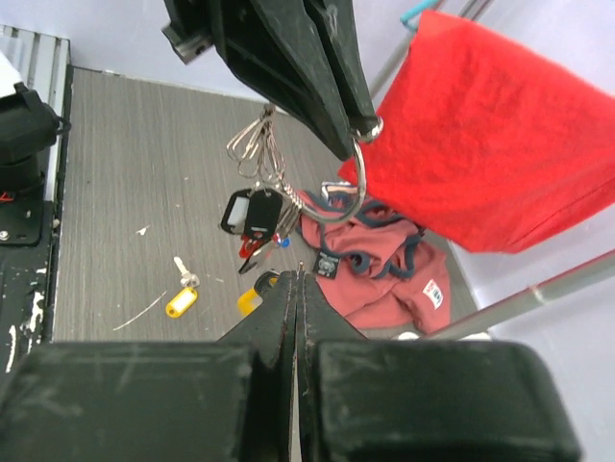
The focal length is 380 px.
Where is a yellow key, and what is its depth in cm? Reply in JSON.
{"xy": [186, 297], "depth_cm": 50.3}
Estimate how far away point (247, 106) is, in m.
0.763
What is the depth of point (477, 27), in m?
0.387
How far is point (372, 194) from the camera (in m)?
0.564
